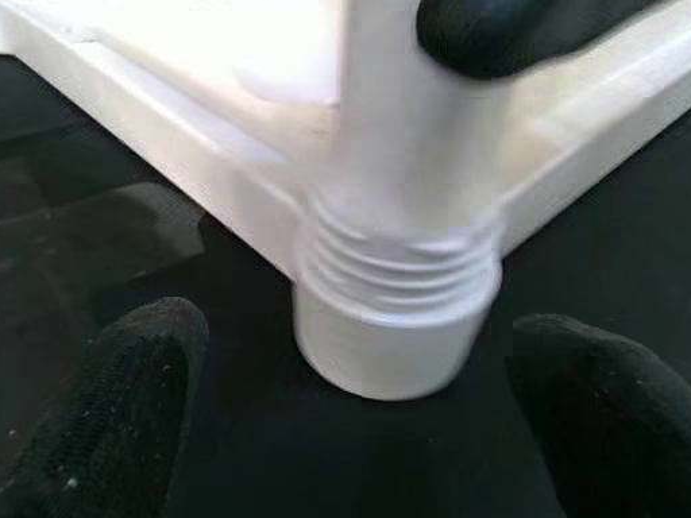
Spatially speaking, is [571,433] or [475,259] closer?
[571,433]

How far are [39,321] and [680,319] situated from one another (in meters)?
0.206

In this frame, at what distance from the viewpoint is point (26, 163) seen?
0.738 ft

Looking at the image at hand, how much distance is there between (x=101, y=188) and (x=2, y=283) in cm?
5.8

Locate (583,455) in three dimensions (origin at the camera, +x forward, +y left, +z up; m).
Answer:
(0.079, -0.034, -0.028)

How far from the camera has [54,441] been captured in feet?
0.196

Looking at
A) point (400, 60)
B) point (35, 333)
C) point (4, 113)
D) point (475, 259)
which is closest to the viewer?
point (400, 60)

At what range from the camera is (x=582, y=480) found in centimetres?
7.9

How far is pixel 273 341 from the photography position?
0.159 metres

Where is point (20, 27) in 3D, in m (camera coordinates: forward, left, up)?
(0.273, 0.172, 0.122)

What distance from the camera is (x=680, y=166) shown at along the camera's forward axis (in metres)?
0.256

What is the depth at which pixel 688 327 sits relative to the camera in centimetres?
18.0

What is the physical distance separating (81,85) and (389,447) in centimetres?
21.6

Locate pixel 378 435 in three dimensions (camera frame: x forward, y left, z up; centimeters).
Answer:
(13.9, -0.8, -4.5)

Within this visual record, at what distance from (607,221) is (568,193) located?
0.020 metres

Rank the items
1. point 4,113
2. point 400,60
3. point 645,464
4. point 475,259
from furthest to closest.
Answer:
point 4,113 > point 475,259 > point 400,60 > point 645,464

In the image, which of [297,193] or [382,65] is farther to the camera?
[297,193]

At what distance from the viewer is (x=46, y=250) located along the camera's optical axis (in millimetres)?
186

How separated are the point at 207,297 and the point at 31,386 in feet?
0.180

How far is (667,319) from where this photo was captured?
182 millimetres

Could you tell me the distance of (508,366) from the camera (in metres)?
0.101

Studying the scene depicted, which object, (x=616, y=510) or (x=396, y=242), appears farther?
(x=396, y=242)

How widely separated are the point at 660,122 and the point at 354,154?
21.9 cm
